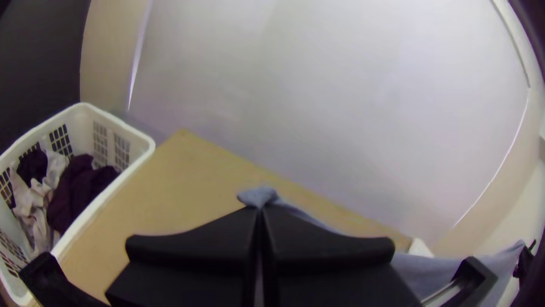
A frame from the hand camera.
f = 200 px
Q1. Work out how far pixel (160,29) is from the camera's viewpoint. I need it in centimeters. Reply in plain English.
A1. Looking through the camera, pixel (160,29) is about 55.4 cm away.

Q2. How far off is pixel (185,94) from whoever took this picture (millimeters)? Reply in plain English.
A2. Seen from the camera, pixel (185,94) lies at a depth of 663 mm.

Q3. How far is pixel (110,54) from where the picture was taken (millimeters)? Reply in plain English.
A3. The camera sees pixel (110,54) at a depth of 644 mm.

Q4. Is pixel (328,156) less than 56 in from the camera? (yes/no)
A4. Yes

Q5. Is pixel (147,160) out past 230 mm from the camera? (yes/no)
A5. Yes

